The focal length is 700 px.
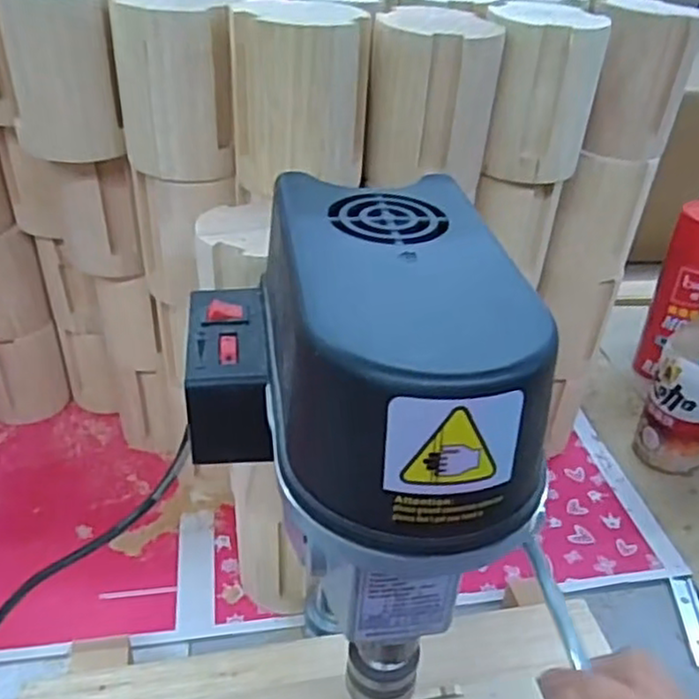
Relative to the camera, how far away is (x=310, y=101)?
40.1cm

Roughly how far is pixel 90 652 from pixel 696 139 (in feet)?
3.144

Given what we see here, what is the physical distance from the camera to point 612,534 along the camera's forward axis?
0.607 m

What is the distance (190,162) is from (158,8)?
0.086 m

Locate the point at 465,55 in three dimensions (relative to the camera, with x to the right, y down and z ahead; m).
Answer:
(0.068, -0.170, 0.413)

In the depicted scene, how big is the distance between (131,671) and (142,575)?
0.105 m

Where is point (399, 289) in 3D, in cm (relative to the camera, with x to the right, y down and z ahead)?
(1.6, -1.9, 22.5)

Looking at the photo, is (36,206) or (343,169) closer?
(343,169)

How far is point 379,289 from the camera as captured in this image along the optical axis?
224mm

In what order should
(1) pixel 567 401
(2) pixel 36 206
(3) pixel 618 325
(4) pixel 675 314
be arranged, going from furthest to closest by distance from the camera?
(3) pixel 618 325, (4) pixel 675 314, (1) pixel 567 401, (2) pixel 36 206

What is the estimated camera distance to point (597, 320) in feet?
1.985

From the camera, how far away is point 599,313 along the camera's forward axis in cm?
60.1

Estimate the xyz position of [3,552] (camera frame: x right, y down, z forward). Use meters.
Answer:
(-0.274, 0.162, 0.563)

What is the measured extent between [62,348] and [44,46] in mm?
321

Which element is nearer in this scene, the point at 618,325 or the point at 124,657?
the point at 124,657

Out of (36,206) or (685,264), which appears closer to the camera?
(36,206)

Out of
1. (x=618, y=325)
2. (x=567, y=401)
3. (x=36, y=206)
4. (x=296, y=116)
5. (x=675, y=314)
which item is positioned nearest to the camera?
(x=296, y=116)

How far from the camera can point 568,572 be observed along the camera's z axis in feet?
1.866

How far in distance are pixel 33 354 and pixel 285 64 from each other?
411 millimetres

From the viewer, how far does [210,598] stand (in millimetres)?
539

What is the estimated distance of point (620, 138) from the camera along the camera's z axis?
1.694 ft

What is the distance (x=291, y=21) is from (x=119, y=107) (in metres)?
0.141

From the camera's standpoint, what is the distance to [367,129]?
1.498 feet
